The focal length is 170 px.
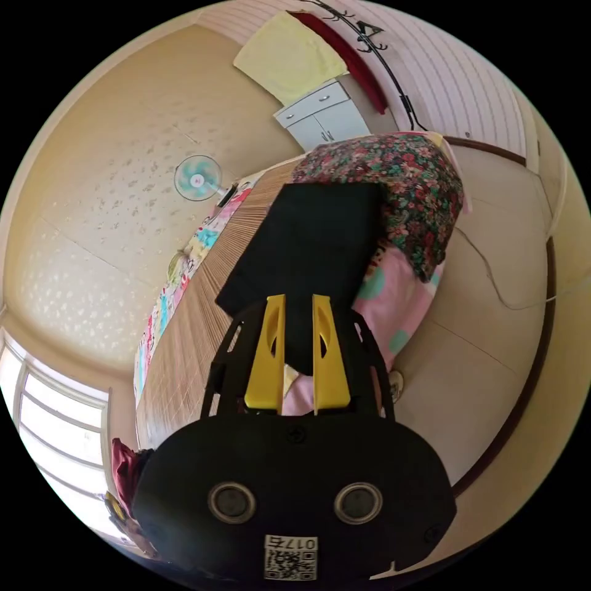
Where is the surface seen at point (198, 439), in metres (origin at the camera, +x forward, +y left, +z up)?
(0.039, 0.031, -0.044)

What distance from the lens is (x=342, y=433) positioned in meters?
0.04

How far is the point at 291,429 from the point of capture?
4.6 cm

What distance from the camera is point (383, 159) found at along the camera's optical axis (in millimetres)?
228

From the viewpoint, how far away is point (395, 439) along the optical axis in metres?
0.04

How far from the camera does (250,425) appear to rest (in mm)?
46

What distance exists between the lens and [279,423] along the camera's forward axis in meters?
0.05

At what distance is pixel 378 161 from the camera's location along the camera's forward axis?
0.23 metres

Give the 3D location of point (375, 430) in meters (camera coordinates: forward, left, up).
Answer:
(0.044, -0.026, -0.041)

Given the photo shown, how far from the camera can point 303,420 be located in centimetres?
4.8

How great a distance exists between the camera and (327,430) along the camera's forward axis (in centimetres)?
4.5
